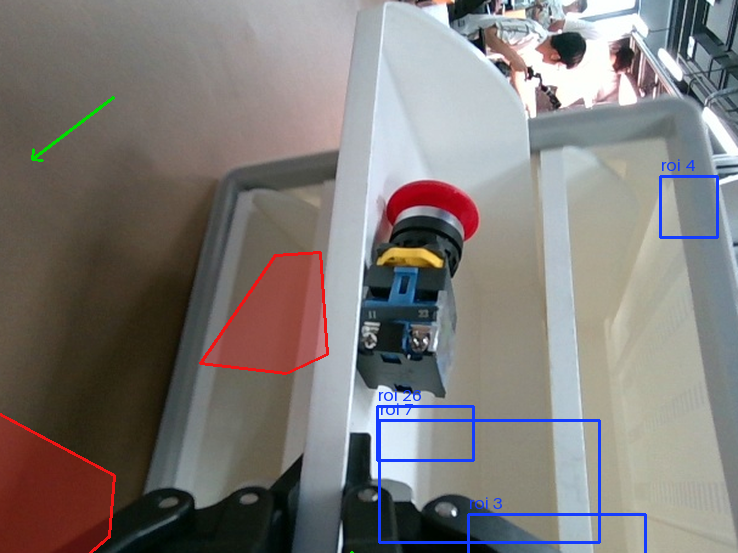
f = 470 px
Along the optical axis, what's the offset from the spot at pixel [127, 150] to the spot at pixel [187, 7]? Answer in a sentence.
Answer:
Depth-wise, the spot at pixel [187, 7] exceeds the spot at pixel [127, 150] by 1.9 inches.
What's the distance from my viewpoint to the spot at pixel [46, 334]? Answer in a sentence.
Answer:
The spot at pixel [46, 334] is at a depth of 8.2 inches.
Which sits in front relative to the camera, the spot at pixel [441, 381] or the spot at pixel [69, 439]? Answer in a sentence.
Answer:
Out of the spot at pixel [441, 381] and the spot at pixel [69, 439], closest to the camera is the spot at pixel [441, 381].
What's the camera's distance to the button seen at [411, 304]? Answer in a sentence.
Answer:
In this image, the depth of the button seen at [411, 304] is roughly 6.3 inches.
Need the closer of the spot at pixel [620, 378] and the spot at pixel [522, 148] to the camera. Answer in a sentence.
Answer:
For the spot at pixel [620, 378] versus the spot at pixel [522, 148], closer to the camera is the spot at pixel [522, 148].
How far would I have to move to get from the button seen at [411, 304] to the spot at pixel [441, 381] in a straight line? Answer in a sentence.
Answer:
The 3D distance between the button seen at [411, 304] and the spot at pixel [441, 381] comes to 1.2 inches.
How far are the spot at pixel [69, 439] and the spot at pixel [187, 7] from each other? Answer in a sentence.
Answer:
Going straight from the spot at pixel [69, 439] to the spot at pixel [187, 7] covers 10.3 inches.
